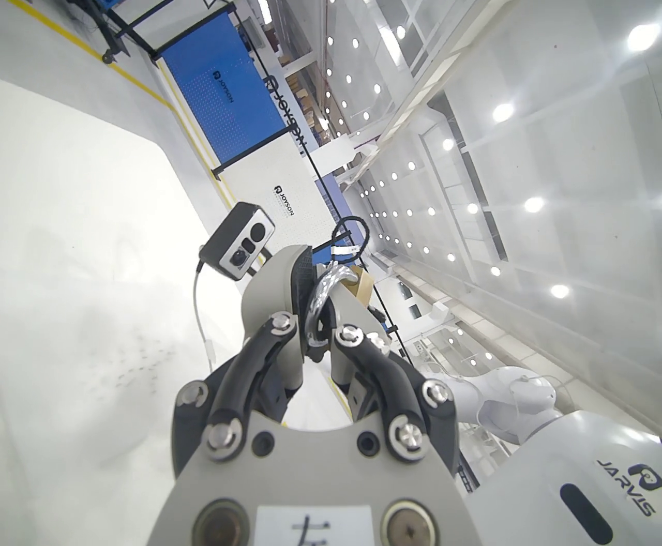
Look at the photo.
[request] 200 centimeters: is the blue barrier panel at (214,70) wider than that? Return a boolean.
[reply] False
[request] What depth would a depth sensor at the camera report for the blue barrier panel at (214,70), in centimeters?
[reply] 254.2
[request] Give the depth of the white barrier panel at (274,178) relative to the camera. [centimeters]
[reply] 281.0
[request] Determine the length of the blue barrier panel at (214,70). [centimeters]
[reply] 135.5
